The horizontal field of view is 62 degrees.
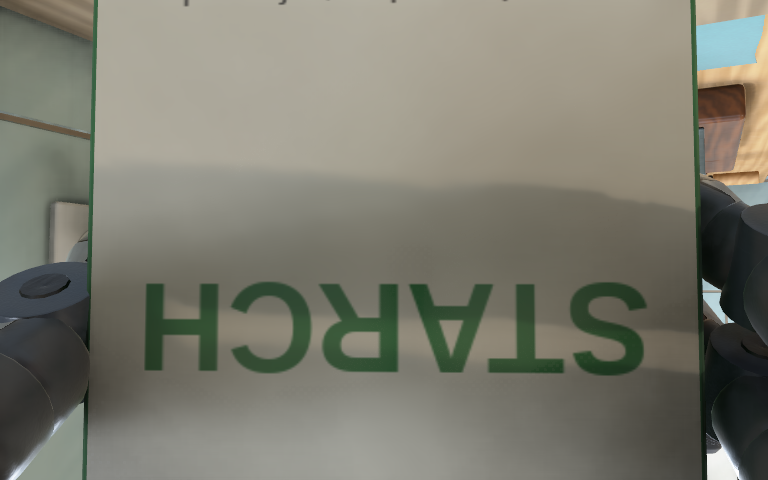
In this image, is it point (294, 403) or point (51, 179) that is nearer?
point (294, 403)

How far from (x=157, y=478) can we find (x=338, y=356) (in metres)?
0.034

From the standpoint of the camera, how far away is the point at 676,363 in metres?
0.098

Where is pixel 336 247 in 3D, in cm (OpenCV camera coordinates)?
(-0.8, 0.1, 10.1)

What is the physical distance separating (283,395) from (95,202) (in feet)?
0.143

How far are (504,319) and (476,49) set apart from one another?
4.3cm

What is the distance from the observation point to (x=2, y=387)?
86 mm

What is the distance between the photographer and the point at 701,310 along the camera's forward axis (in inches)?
3.91

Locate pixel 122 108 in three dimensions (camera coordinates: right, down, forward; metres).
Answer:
(-0.043, -0.021, 0.104)

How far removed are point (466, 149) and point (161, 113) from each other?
0.050 meters

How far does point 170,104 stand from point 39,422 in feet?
0.169

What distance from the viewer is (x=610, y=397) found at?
0.098 m

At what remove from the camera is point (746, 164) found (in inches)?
56.36

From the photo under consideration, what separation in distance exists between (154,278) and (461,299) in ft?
0.161

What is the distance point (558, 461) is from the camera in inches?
3.86

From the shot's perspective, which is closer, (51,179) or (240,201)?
(240,201)

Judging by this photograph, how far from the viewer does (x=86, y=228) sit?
1.699 feet

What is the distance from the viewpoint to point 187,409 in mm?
101

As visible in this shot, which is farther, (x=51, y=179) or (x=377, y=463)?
(x=51, y=179)

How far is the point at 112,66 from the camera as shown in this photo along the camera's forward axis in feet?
0.342

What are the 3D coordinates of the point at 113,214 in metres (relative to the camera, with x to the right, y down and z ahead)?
(-0.044, -0.004, 0.103)
